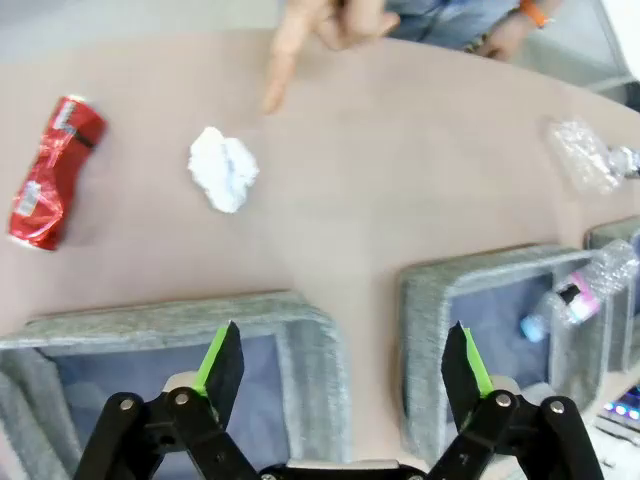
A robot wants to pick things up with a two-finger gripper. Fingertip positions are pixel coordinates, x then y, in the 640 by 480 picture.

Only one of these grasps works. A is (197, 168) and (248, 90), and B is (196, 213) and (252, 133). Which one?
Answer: B

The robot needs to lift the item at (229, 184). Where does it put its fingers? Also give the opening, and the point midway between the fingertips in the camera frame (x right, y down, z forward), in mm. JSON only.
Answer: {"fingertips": [[192, 196], [256, 147]], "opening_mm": 68, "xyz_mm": [-83, -62, 294]}

